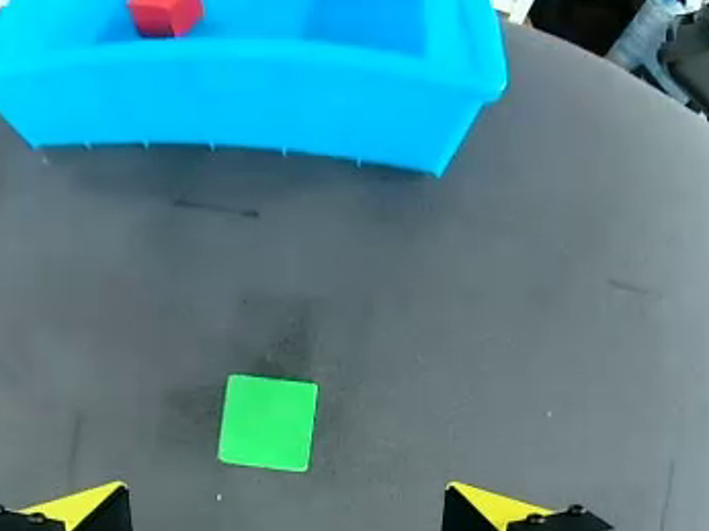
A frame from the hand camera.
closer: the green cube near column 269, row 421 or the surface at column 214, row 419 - the green cube near column 269, row 421
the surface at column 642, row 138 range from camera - 0.230 m
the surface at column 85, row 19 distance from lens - 0.199 m
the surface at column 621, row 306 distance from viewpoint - 0.187 m
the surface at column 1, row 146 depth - 0.180 m
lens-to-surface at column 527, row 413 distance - 0.164 m
